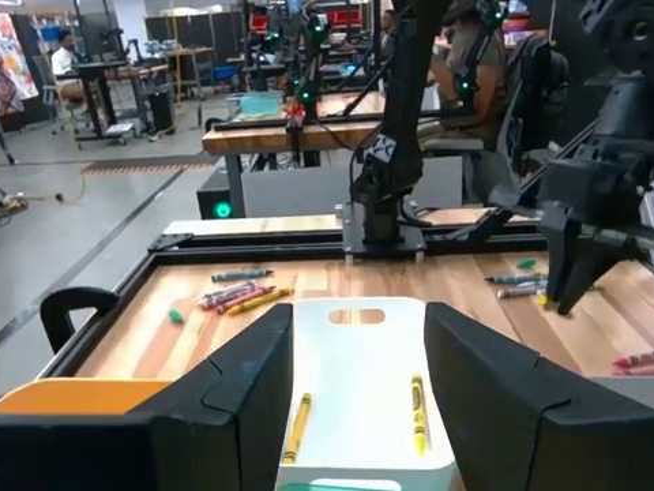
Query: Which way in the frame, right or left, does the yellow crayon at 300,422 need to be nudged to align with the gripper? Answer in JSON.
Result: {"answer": "right"}
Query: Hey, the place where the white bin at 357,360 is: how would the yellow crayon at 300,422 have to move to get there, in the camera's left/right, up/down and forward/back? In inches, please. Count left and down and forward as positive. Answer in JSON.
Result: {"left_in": -2.2, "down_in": -1.7, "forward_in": 2.3}
